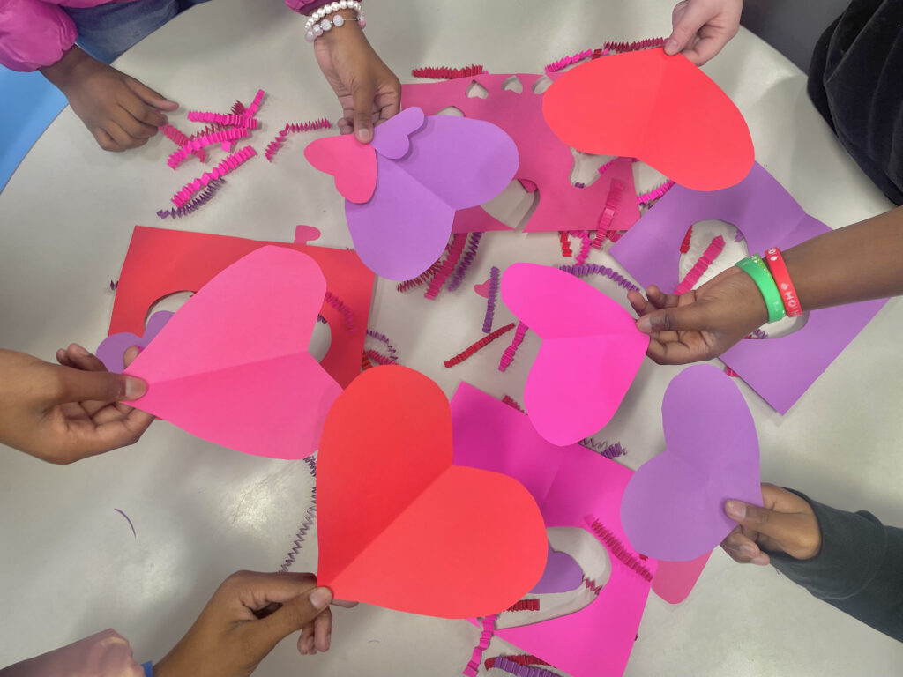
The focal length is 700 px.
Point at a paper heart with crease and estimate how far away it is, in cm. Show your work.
Pixel: (416, 506)
Endpoints: (337, 400), (496, 611)
Size in the image = sqrt((496 - 337)^2 + (611 - 400)^2) = 264 px
Actual size ≈ 22.3 cm
Distance = focal length * actual size / size in the image = 700 * 22.3 / 264 = 59.1 cm
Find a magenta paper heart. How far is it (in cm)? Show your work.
Pixel: (245, 359)
Endpoints: (212, 442), (288, 250)
Size in the image = sqrt((288 - 212)^2 + (442 - 250)^2) = 206 px
Actual size ≈ 18.2 cm
Distance = focal length * actual size / size in the image = 700 * 18.2 / 206 = 61.8 cm
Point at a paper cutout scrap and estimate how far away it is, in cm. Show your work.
Pixel: (761, 232)
Endpoints: (669, 191), (826, 368)
Size in the image = sqrt((826 - 669)^2 + (368 - 191)^2) = 237 px
Actual size ≈ 23.5 cm
Distance = focal length * actual size / size in the image = 700 * 23.5 / 237 = 69.4 cm
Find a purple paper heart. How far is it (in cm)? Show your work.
Pixel: (694, 469)
Endpoints: (662, 558), (727, 375)
Size in the image = sqrt((727 - 662)^2 + (558 - 375)^2) = 194 px
Actual size ≈ 17.3 cm
Distance = focal length * actual size / size in the image = 700 * 17.3 / 194 = 62.4 cm
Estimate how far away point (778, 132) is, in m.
0.719
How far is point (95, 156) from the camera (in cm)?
72.6
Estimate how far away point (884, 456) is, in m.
0.677
